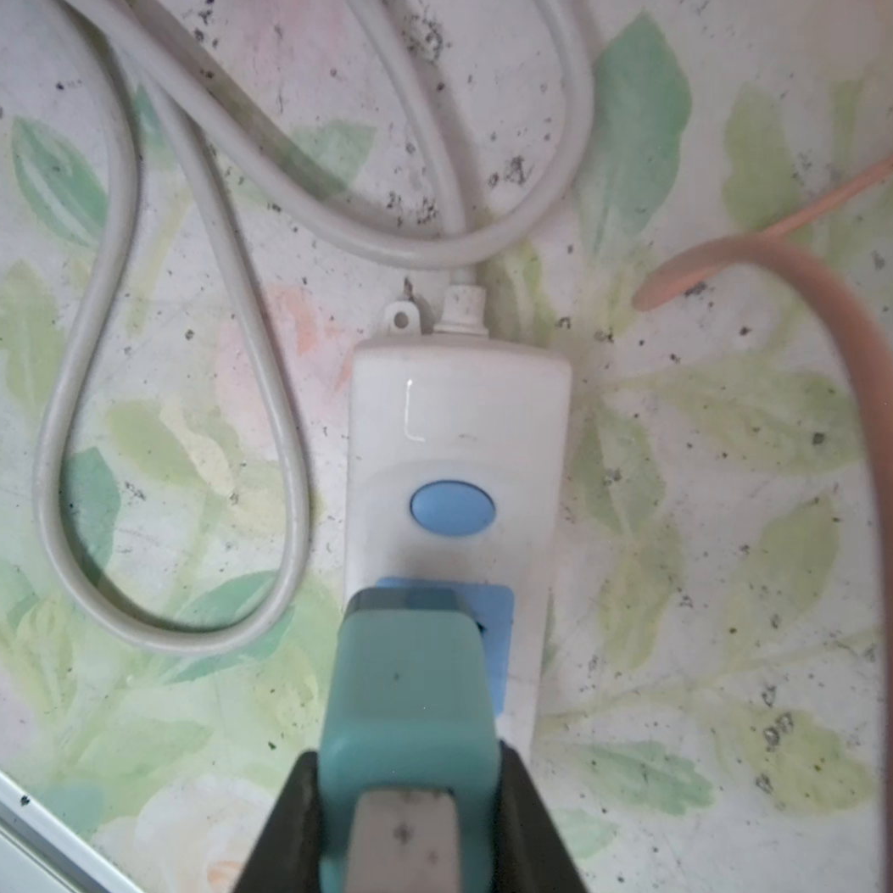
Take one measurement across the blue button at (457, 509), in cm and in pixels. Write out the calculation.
Actual size ~ 2.0 cm
Edges: (410, 509), (494, 509)
Size in the image = 494 - 410 = 84 px
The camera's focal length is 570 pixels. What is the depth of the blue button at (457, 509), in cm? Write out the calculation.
Depth = focal length * actual size / size in the image = 570 * 2.0 / 84 = 13.6 cm
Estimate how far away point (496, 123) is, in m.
0.14
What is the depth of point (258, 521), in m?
0.17
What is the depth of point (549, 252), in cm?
15.0
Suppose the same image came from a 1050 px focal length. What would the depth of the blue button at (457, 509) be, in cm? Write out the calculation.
Depth = focal length * actual size / size in the image = 1050 * 2.0 / 84 = 25.0 cm
